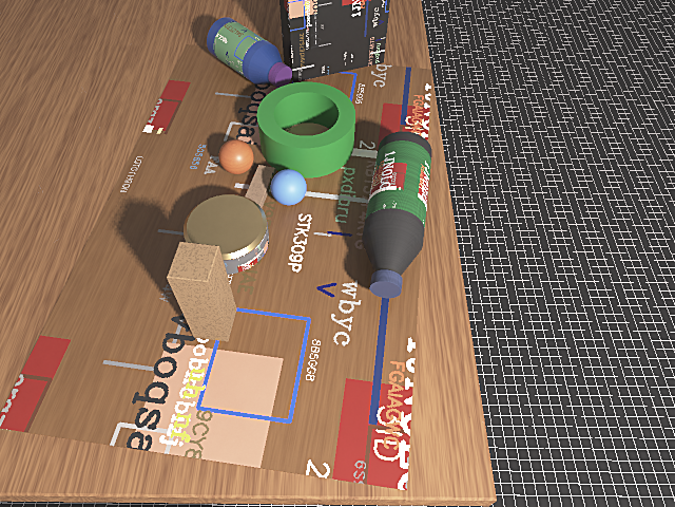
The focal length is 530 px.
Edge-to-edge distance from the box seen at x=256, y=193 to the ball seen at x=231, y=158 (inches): 0.3
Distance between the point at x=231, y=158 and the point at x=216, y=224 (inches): 3.8
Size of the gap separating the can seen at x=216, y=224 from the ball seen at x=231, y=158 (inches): 1.8
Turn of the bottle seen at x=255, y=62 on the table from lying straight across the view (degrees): 44
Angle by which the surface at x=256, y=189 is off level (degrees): 0
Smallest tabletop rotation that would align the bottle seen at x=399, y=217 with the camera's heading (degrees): 8
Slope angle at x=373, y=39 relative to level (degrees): 90
